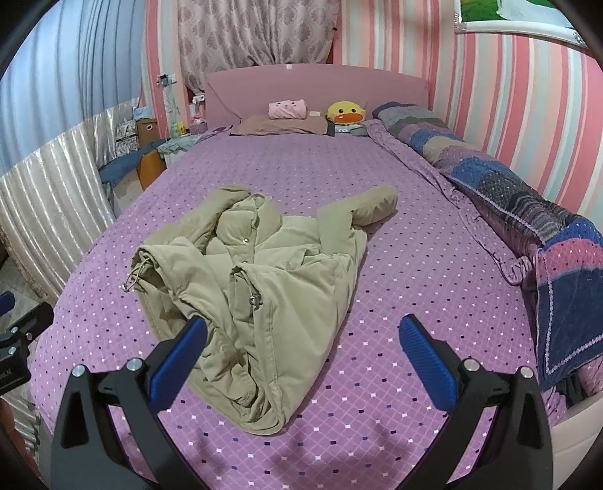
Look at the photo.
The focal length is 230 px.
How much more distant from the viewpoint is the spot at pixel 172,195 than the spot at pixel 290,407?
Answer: 23.3 inches.
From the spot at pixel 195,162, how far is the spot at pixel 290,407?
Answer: 49.9 inches.
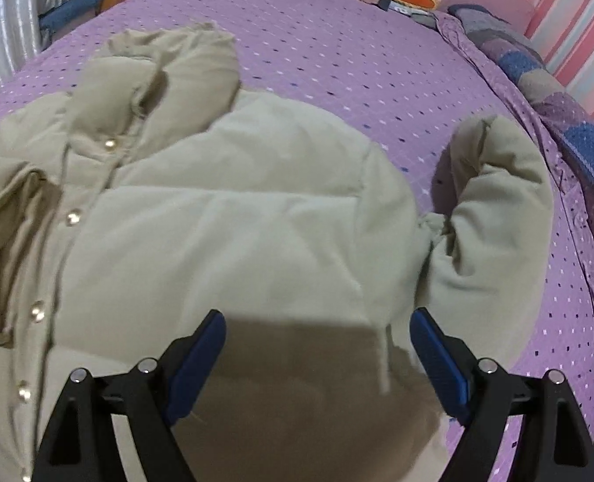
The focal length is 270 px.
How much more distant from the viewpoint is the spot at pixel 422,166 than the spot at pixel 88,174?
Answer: 4.8 inches.
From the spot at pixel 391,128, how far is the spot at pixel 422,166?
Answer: 2.8 inches.
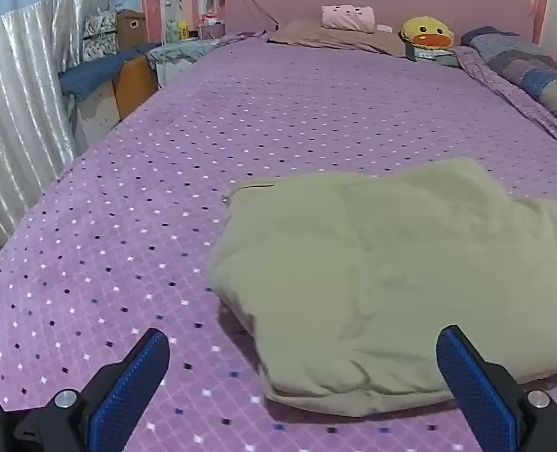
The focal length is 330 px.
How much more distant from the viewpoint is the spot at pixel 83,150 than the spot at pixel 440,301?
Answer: 52.8 inches.
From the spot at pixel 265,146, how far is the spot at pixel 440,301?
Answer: 20.0 inches.
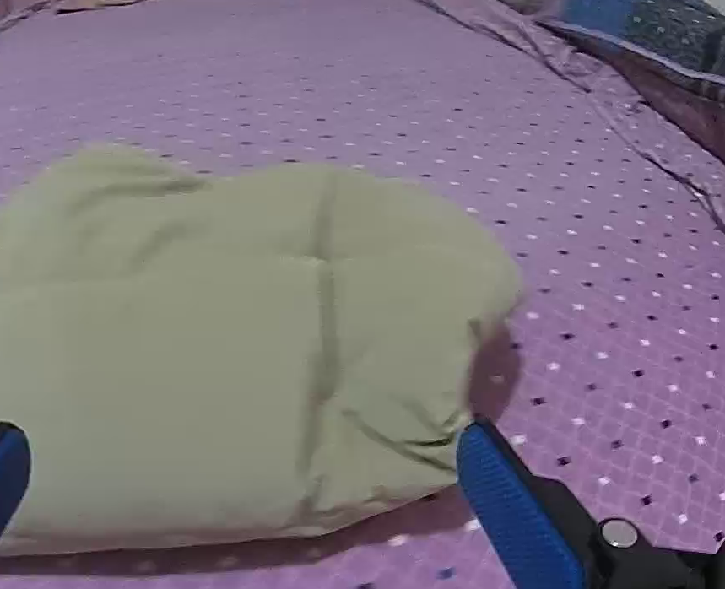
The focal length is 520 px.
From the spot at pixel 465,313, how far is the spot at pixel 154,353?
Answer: 6.0 inches.
